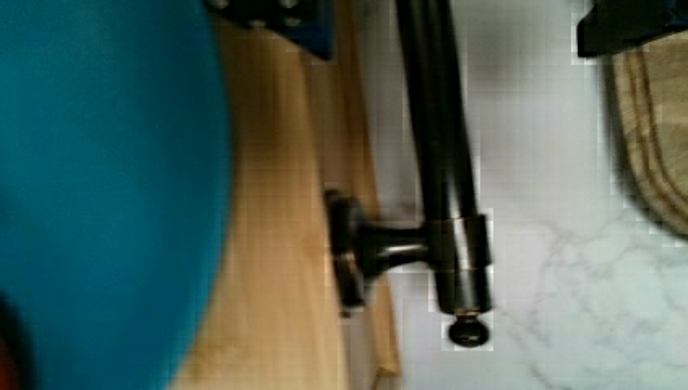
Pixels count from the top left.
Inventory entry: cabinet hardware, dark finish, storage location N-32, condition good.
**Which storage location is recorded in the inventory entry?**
N-32

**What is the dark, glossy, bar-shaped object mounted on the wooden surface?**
A metal handle

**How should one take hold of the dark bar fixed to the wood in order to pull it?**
Grasp it around the middle of the bar and pull steadily away from the wood.

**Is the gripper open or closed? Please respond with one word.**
Open

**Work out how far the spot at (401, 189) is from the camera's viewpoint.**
27.7 cm or so.

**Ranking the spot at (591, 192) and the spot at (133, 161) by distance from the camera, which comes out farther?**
The spot at (591, 192) is farther.

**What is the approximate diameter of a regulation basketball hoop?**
About 46 centimetres (18 inches)

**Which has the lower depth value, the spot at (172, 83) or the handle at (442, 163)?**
It looks like the spot at (172, 83) is nearer.

